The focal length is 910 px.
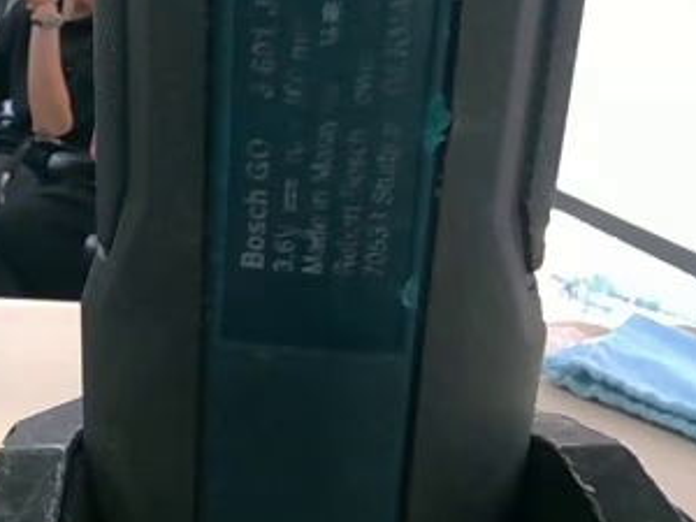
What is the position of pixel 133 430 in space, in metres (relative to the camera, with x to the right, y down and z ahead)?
(-0.016, 0.013, 0.069)

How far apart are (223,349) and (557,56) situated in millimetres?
30

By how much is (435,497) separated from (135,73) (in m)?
0.04

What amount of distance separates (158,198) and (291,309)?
0.039 ft

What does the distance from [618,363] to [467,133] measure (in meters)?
0.75

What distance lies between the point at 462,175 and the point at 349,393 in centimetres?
1.7

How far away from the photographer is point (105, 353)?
69 millimetres

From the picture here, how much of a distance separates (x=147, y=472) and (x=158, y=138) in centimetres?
2.6

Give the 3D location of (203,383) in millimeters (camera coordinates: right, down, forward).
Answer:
(-10, 9, 65)

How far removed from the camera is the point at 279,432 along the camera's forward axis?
65 mm

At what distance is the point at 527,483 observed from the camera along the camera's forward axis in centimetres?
8.0

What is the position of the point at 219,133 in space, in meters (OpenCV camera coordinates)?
(-0.009, -0.008, 0.061)

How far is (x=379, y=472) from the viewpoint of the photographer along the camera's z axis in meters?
0.07

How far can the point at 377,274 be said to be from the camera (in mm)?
63

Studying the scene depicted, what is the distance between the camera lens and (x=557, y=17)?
65 millimetres

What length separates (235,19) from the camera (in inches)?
2.36

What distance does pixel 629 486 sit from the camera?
7.2cm

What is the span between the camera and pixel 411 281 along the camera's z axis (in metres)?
0.06
